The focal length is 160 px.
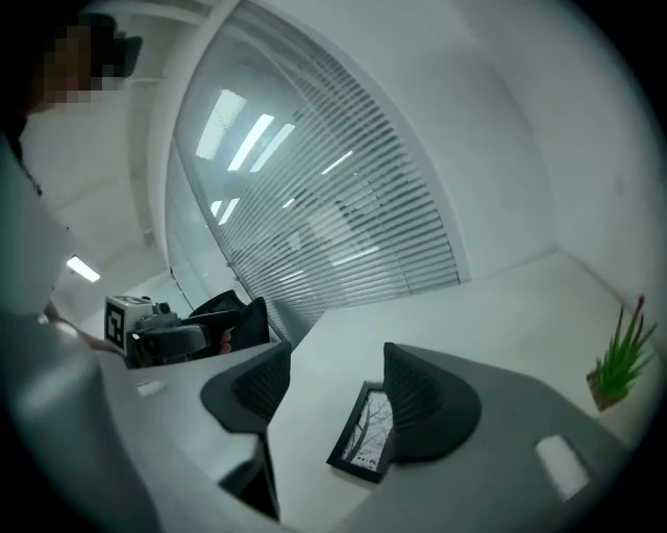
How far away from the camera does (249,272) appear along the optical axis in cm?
85.7

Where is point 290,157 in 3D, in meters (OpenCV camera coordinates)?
(-0.147, -0.362, 0.461)

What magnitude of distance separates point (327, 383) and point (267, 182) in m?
0.673

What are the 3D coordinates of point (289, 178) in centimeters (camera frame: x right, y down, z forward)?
(-15.5, -30.1, 49.6)

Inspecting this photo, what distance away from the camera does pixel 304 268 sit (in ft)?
2.088

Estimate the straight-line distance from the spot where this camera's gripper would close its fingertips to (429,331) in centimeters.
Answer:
29.6

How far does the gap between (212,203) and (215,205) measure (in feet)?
0.134

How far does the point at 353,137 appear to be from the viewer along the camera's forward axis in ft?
1.187

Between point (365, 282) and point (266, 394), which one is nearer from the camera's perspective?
point (266, 394)

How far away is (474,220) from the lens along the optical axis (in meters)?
0.299

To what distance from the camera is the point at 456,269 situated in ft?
1.198

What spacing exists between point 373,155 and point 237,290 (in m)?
1.119

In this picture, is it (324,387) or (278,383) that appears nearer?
(278,383)

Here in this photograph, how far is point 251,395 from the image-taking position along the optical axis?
0.054 m

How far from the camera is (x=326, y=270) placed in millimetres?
587

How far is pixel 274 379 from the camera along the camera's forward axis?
75 mm

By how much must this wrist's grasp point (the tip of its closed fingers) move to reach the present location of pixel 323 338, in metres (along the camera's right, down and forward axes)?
(-0.026, 0.181, 0.364)

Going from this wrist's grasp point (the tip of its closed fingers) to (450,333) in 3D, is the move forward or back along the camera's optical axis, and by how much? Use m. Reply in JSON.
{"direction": "forward", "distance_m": 0.149}

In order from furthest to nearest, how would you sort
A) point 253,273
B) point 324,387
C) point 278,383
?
point 253,273
point 324,387
point 278,383

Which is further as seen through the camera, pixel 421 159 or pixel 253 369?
pixel 421 159

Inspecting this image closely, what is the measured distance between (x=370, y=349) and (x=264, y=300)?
0.705 meters

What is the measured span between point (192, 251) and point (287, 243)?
1.357 m

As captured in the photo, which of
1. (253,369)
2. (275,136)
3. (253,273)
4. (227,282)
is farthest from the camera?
(227,282)

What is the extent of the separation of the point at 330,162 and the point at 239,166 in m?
0.453

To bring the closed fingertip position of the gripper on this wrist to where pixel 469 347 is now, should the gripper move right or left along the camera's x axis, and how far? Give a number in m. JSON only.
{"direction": "right", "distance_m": 0.244}

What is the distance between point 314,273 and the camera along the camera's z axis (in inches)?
24.55

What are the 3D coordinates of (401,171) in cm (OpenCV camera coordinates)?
(17.3, -24.0, 34.9)
